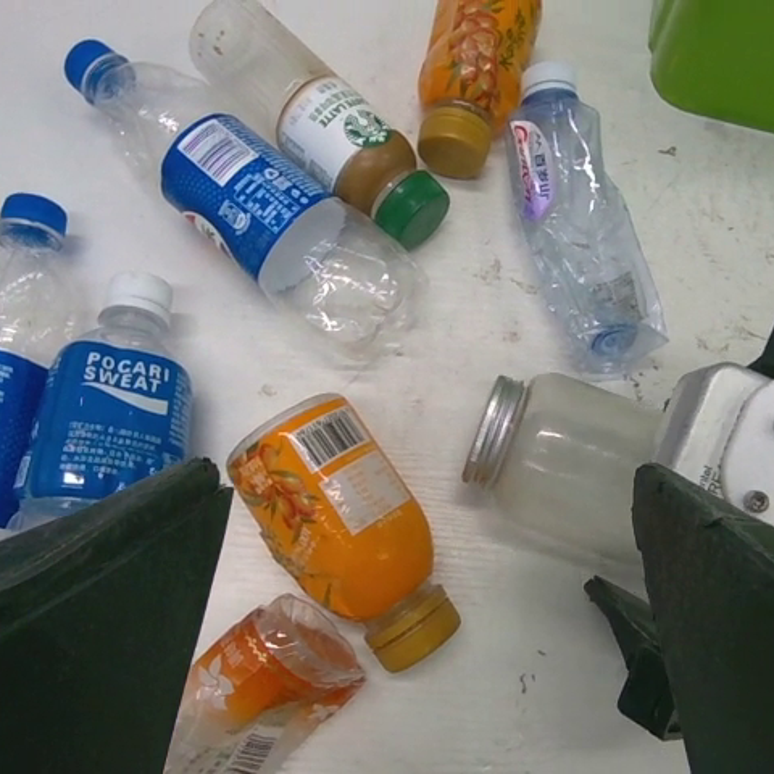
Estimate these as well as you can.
The approach-axis offset between the TCP and the orange bottle at column 484, row 33 is 0.31 m.
For alignment with the orange bottle at column 484, row 33, the direction of travel is right.
The separation between the fingertips and the blue label at column 241, row 192 measures 0.24 m.
